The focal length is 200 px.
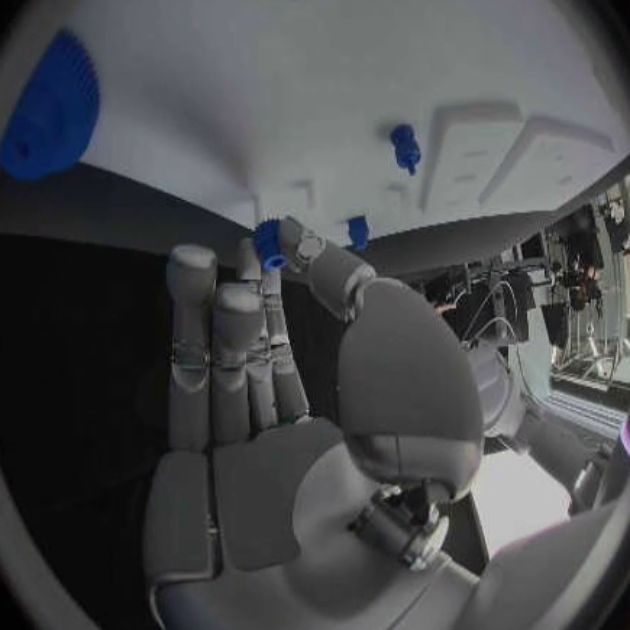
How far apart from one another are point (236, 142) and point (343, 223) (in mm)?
141

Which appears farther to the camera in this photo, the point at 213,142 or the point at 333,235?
the point at 333,235

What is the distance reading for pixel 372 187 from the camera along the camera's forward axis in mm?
139

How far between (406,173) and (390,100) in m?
0.063

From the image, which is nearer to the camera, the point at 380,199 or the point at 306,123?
the point at 306,123

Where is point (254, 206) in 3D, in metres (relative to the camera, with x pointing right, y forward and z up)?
(-0.049, 0.144, 0.071)

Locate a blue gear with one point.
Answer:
(49, 106)

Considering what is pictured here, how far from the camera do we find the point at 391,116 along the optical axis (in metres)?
0.075

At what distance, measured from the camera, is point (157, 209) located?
11.7cm

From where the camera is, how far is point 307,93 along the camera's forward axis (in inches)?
2.46

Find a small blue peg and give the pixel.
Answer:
(270, 241)

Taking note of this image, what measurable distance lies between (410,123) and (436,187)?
0.069 metres

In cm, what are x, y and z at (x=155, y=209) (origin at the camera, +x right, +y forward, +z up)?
(-12.8, 11.6, 6.8)

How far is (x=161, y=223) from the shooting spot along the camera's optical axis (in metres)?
0.138

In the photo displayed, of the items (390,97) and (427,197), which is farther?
(427,197)

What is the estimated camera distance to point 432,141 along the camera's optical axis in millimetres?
85

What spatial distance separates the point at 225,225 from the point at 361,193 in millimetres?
131

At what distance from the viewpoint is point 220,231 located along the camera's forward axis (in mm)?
183

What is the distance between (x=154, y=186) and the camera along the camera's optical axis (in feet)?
0.288
